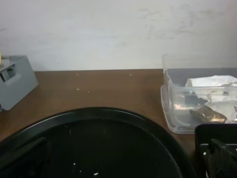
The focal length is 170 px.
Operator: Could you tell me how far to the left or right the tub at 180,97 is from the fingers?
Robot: 9.1 centimeters right
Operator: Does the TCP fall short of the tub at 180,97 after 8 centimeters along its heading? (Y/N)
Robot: Y
